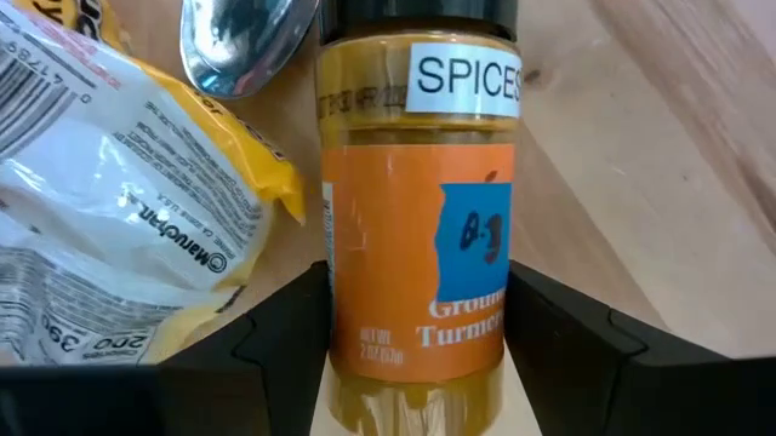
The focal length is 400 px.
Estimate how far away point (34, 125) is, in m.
0.075
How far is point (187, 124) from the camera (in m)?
0.084
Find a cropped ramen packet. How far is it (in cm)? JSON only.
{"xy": [115, 218], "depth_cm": 8.2}
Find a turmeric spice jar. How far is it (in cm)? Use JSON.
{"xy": [417, 230], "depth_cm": 7.0}
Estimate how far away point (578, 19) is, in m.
0.096
